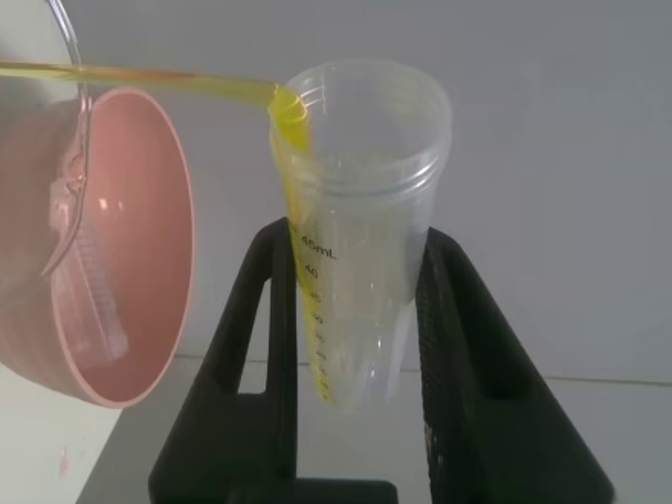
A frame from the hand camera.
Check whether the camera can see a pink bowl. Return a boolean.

true

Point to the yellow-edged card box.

This photo doesn't show any yellow-edged card box.

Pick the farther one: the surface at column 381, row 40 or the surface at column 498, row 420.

the surface at column 381, row 40

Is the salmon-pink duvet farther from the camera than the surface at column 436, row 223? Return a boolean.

There isn't a salmon-pink duvet in this view.

